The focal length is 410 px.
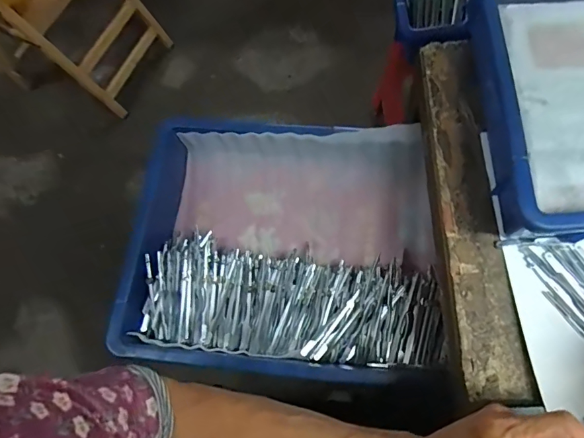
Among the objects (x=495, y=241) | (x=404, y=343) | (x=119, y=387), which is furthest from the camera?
(x=404, y=343)

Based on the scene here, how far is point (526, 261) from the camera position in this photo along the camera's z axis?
0.328 metres

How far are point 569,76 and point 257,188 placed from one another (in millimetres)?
378

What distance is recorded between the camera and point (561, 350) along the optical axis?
0.994ft

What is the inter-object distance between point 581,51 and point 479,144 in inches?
6.09

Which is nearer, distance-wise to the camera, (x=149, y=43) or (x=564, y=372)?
(x=564, y=372)

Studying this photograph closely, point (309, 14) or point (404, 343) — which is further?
point (309, 14)

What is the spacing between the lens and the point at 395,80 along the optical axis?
0.958 meters

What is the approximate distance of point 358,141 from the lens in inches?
19.49

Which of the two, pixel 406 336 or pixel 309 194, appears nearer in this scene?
pixel 406 336

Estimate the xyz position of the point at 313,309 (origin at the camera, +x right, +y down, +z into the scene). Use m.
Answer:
(0.025, 0.101, 0.456)

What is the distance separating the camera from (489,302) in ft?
1.060

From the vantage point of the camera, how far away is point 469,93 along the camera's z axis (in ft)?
1.272

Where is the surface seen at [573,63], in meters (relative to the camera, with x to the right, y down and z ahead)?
(0.282, -0.156, 0.386)

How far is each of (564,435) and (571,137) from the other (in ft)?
0.857

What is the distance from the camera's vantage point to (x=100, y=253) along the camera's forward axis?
59.61 inches

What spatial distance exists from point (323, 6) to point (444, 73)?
100.5 centimetres

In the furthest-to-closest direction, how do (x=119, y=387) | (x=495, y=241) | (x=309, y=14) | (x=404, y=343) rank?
(x=309, y=14), (x=404, y=343), (x=495, y=241), (x=119, y=387)

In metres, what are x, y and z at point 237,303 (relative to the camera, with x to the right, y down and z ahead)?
(-0.058, 0.092, 0.456)

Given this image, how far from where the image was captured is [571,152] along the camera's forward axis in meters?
0.350

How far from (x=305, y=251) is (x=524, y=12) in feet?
1.180

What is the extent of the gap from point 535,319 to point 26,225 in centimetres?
157.4

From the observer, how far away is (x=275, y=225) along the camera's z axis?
553mm
